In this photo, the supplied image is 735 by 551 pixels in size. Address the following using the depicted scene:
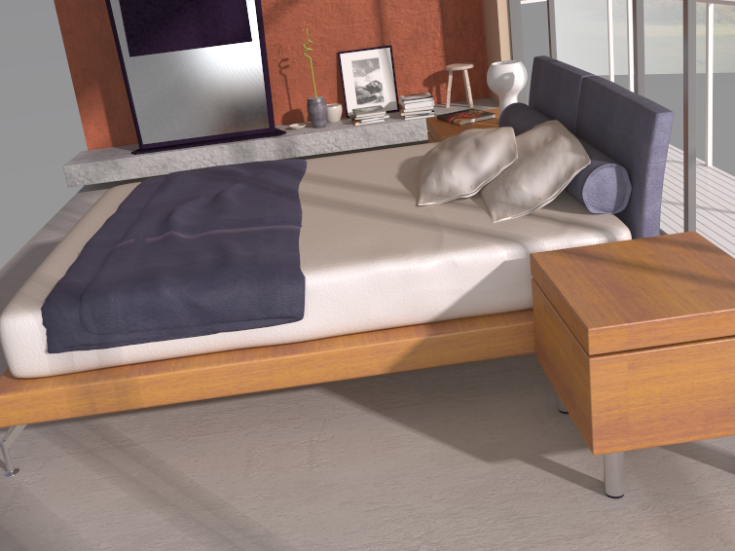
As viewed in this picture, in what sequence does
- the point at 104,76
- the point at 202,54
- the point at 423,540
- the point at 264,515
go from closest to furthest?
the point at 423,540
the point at 264,515
the point at 202,54
the point at 104,76

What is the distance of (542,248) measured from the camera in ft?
9.71

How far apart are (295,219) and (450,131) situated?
164cm

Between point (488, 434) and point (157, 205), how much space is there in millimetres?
1904

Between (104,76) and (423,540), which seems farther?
(104,76)

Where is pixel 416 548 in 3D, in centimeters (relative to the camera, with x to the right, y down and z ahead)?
(13, 75, 241)

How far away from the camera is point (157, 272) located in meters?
3.01

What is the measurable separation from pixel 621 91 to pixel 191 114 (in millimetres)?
4314

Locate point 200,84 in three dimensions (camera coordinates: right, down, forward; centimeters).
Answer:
(-133, -151, 679)

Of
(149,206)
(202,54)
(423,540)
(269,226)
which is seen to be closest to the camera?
(423,540)

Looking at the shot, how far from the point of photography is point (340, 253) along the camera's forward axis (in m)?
3.08

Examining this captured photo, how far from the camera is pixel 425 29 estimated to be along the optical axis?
721 centimetres

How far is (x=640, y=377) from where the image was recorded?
2.33 metres

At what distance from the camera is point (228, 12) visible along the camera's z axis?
6648mm

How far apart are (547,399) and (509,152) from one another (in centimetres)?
103

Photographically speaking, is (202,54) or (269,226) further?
(202,54)

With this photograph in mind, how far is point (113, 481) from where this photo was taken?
292 cm

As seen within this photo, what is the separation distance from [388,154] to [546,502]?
7.80 feet

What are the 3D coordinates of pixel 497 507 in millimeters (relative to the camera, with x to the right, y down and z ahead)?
(380, 675, 2534)

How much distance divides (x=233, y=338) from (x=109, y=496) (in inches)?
25.4

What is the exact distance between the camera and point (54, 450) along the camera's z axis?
10.4 ft

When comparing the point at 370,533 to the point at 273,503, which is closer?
the point at 370,533

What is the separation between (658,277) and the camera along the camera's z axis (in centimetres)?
253
